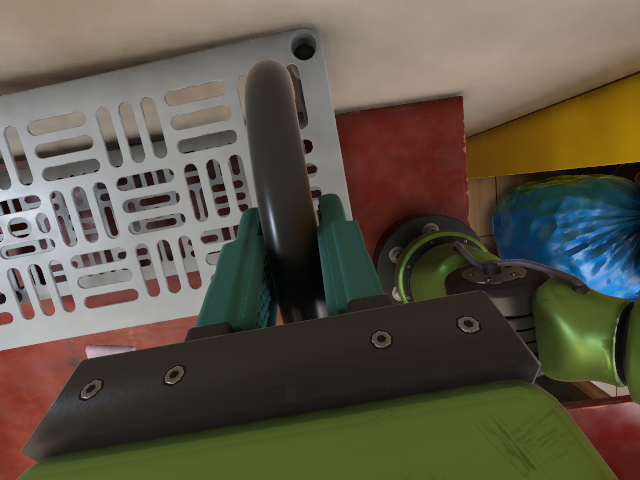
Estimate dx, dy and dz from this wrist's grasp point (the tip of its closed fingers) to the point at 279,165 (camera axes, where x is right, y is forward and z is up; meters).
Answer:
(-0.003, -0.039, 0.021)

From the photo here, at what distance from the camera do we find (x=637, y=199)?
86.2 centimetres

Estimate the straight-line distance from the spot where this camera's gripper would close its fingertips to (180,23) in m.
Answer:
0.161

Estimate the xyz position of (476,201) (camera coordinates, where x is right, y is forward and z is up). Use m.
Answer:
(0.648, 1.227, 0.159)

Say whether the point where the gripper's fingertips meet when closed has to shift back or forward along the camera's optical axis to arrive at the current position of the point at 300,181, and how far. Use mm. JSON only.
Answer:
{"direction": "back", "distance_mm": 37}

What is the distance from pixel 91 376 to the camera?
64 millimetres

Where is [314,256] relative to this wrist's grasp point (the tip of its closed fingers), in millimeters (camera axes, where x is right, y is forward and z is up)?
(10, -35, -14)

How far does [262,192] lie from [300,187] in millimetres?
15

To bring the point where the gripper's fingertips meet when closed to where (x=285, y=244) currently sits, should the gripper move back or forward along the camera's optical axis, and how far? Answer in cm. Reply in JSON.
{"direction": "back", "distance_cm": 3.9}

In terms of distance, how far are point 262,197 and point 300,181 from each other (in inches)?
0.63

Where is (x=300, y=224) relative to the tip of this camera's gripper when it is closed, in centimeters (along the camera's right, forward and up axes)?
(0.5, -3.9, -0.2)

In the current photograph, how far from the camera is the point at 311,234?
117 mm

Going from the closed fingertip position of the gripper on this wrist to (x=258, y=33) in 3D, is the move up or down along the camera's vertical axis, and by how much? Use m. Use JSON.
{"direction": "up", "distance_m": 0.144}

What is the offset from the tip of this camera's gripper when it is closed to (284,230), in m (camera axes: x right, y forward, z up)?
(-0.001, -0.040, -0.004)

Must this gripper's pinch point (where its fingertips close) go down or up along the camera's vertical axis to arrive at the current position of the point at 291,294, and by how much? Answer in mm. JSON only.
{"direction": "down", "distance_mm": 29}

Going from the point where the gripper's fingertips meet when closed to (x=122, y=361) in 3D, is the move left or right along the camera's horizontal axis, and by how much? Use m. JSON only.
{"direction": "left", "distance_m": 0.032}

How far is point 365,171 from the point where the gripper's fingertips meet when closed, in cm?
35.0

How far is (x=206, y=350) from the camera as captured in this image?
0.214 feet

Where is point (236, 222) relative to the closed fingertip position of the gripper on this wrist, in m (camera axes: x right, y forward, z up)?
(-0.056, 0.089, 0.006)

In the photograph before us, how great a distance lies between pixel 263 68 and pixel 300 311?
0.106 metres
